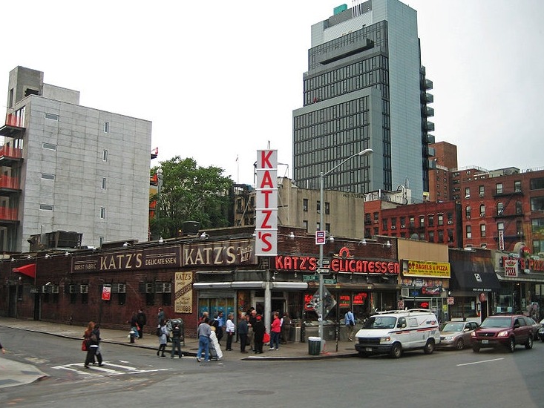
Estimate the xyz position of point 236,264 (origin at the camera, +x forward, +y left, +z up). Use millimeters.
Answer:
(31273, 1896, -3220)

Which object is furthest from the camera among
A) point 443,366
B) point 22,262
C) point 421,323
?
point 22,262

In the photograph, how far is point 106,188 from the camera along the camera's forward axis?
69.1m

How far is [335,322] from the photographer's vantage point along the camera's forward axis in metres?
33.1

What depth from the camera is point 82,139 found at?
67141 millimetres

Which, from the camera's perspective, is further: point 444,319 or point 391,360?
point 444,319

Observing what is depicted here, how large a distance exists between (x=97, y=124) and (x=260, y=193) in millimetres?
43296

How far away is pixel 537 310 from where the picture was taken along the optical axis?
47866mm

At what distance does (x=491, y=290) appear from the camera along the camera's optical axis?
45.6m

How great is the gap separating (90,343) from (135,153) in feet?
173

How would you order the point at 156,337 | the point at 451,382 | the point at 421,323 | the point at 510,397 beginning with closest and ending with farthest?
the point at 510,397 → the point at 451,382 → the point at 421,323 → the point at 156,337

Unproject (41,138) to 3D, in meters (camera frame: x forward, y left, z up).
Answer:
(63.56, 24.99, 7.13)

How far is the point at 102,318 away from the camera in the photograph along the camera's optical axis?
134 feet

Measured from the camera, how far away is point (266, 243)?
29.8 m

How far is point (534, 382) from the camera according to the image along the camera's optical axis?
16.7 meters

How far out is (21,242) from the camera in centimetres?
6114

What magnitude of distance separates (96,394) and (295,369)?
26.1ft

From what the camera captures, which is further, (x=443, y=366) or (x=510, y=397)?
(x=443, y=366)

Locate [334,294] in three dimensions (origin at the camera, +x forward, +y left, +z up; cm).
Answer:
(3377, -357, -521)

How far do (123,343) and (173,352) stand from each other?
723 centimetres

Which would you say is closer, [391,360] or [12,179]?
[391,360]

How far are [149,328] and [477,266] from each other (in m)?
25.7

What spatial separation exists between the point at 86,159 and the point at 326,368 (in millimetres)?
52873
